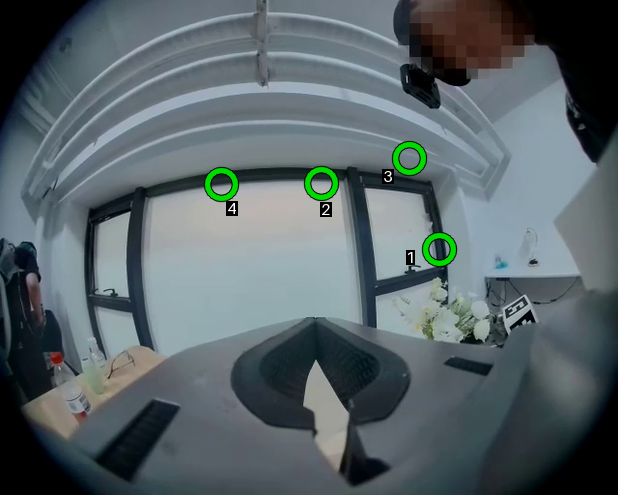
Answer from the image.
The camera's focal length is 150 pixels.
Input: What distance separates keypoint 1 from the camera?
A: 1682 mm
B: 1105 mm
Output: B
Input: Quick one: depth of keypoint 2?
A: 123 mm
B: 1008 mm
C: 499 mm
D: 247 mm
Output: B
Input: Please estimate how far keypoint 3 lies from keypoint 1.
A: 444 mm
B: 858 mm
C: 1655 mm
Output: B
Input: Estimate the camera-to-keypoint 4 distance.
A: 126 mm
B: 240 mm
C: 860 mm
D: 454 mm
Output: C
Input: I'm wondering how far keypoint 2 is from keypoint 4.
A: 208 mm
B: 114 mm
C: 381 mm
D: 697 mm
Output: D
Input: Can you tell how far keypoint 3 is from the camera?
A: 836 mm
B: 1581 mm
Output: A
